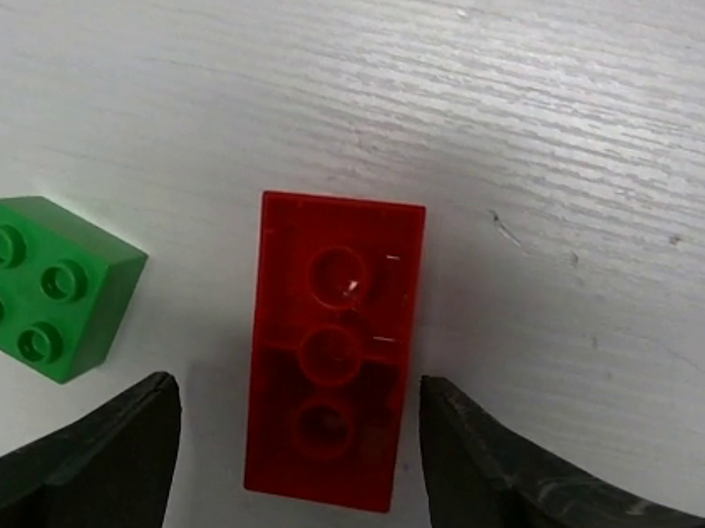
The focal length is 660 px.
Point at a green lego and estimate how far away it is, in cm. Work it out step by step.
Position in the image: (49, 284)
Opposite edges: (10, 354), (78, 218)
Span in the image = √((78 - 10)² + (354 - 218)²) = 152 px
True span ≈ 3.5 cm
Distance from the camera = focal length · true span / span in the image = 660 · 3.5 / 152 = 15.2 cm
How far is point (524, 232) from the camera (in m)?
0.14
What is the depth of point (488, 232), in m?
0.14
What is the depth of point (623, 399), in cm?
14.5
